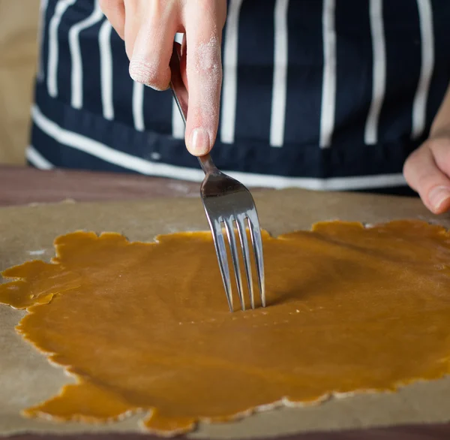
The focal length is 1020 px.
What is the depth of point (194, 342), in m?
0.45
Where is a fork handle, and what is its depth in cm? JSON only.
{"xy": [183, 104], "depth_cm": 51.4}
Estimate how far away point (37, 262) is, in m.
0.54
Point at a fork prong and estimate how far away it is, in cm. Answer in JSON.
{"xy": [257, 252], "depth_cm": 48.3}
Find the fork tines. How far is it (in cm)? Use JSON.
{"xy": [235, 255], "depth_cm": 48.2}
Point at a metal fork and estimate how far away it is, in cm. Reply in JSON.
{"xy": [226, 209], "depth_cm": 49.2}
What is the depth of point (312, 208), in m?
0.62
